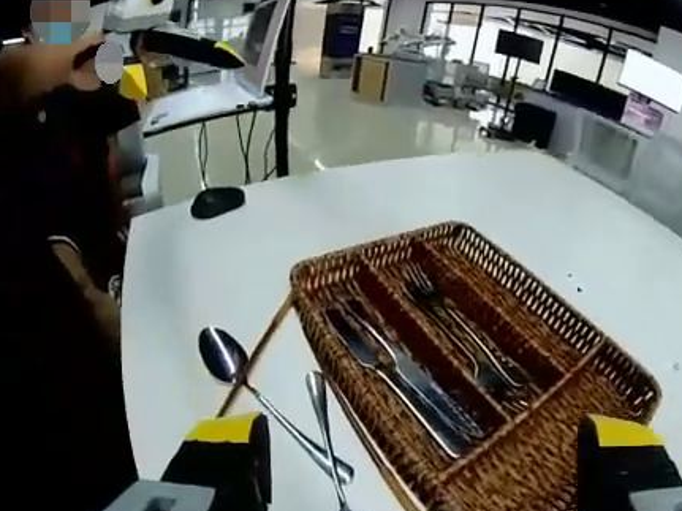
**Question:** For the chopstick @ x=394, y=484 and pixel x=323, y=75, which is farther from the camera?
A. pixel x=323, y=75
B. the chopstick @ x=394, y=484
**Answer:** A

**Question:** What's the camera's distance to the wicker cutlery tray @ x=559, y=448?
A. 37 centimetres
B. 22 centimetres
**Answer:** B

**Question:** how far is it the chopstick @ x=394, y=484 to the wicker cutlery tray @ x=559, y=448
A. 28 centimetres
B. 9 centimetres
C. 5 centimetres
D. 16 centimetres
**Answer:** D

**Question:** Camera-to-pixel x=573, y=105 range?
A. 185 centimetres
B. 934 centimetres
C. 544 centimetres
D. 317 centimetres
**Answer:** D

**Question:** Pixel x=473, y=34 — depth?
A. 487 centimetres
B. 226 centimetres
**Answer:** A

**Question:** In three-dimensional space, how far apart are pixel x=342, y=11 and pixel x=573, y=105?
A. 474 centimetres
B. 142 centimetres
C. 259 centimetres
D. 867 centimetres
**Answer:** A

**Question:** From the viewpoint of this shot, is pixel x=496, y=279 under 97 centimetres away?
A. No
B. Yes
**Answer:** B

